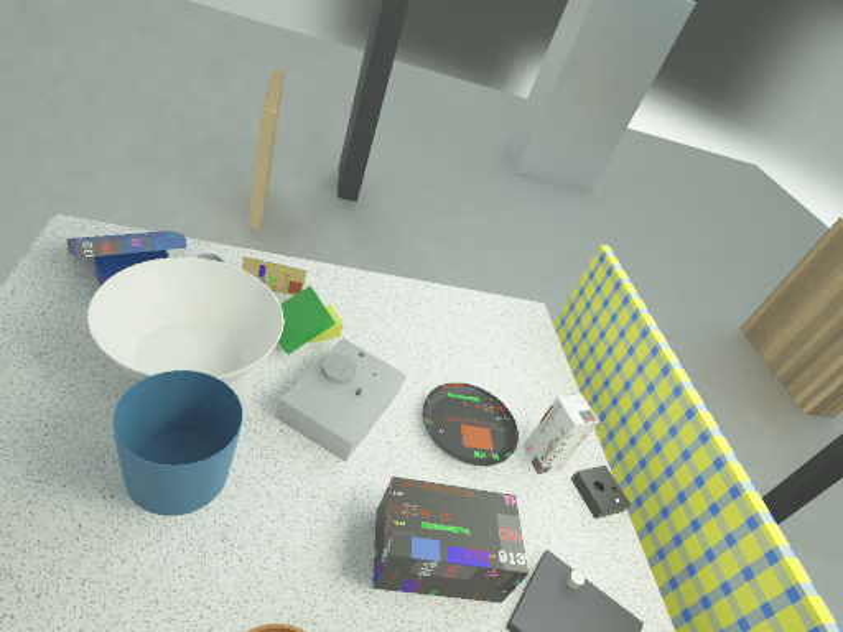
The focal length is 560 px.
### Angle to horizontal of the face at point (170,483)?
87 deg.

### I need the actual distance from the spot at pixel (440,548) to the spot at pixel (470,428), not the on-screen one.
28.0 centimeters.

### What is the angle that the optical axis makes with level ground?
38 deg.

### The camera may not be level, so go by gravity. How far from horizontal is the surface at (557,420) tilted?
90 deg.

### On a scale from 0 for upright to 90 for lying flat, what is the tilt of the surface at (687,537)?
0 deg.

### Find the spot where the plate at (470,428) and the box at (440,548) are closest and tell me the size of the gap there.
8.9 centimeters.

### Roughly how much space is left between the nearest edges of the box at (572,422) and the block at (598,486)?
1.9 centimeters.

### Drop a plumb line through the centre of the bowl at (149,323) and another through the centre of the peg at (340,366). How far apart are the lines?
21.9 centimeters.

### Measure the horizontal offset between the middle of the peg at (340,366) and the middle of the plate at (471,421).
22.5 centimeters.

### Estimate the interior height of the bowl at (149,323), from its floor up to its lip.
8.9 centimeters.

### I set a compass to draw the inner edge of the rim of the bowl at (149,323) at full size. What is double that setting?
24.8 centimeters.

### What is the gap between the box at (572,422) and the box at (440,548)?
13.4 centimeters.

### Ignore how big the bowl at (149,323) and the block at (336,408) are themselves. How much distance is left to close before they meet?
5.5 centimeters.

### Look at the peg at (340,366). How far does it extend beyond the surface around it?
1.1 centimeters.

